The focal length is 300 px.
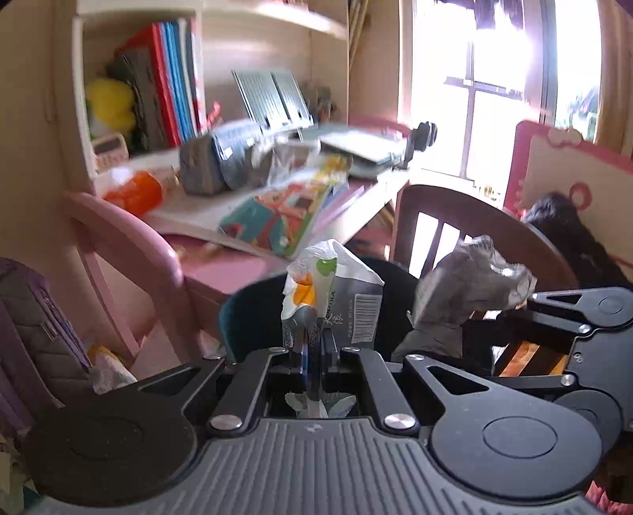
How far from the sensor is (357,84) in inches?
45.34

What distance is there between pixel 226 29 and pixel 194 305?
87.4 centimetres

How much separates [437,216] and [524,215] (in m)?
0.576

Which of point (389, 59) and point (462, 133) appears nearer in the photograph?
point (389, 59)

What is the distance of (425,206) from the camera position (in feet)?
1.797

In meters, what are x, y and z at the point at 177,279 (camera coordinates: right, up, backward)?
(-0.158, -0.017, -0.316)

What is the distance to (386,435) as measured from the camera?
0.184 feet

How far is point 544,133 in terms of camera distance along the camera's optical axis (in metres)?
0.801

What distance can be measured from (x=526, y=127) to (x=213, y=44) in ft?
3.742

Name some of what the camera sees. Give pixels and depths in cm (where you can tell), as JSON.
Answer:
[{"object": "pink chair", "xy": [131, 254], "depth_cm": 31.2}, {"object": "pink desk", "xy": [237, 269], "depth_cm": 33.4}, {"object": "dark round bin", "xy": [253, 313], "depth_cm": 31.2}, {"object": "crumpled white snack wrapper", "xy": [332, 293]}, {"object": "brown wooden chair", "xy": [467, 222], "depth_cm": 47.9}, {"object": "laptop", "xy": [360, 147], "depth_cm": 70.3}]

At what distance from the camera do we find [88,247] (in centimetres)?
53.8

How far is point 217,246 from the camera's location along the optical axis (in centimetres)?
36.0

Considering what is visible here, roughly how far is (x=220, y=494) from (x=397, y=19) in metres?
1.476

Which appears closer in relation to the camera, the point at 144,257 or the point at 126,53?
the point at 144,257

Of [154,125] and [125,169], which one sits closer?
[125,169]

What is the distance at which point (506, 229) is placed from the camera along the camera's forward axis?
16.04 inches

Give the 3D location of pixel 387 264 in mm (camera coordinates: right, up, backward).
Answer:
(87, 1, -353)

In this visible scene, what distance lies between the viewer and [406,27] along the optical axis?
979 mm
